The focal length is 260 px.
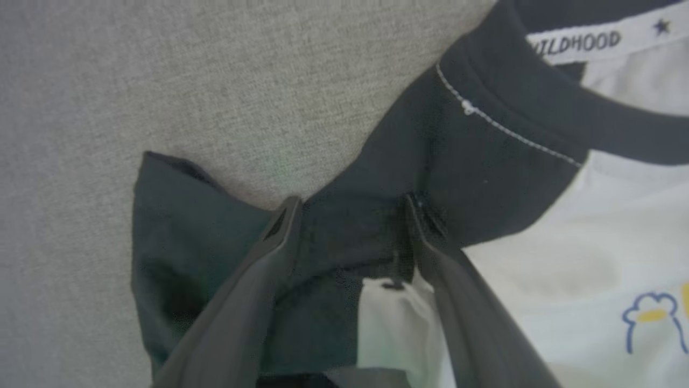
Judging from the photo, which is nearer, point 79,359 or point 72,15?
point 72,15

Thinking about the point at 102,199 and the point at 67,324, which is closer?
the point at 102,199

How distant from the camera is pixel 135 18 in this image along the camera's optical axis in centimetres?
9.2

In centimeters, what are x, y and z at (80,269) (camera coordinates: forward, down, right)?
(11.5, 4.0, -12.3)

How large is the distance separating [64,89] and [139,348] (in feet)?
0.396

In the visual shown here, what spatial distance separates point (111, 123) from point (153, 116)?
1.8 centimetres

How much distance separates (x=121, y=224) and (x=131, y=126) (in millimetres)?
41

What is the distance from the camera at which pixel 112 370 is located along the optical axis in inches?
5.11

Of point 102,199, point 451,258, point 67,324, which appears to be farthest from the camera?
point 67,324

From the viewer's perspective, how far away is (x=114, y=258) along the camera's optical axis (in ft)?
0.362

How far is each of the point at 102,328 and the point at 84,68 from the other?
121 mm

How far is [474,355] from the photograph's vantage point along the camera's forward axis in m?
0.055

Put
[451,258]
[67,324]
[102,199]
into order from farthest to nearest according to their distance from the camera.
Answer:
[67,324] > [102,199] > [451,258]

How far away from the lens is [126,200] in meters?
0.103

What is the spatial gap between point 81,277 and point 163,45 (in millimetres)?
113

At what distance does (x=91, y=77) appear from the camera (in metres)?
0.096

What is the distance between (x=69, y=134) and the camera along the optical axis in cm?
10.1

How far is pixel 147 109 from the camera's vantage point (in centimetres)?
9.7

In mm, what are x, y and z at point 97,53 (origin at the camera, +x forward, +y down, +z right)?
(94, -49, -94)

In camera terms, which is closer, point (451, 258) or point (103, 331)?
point (451, 258)

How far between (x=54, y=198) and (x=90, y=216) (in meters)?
0.021

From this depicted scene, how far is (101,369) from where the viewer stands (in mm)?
131

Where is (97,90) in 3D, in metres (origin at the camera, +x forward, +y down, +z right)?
(0.096, -0.036, -0.095)
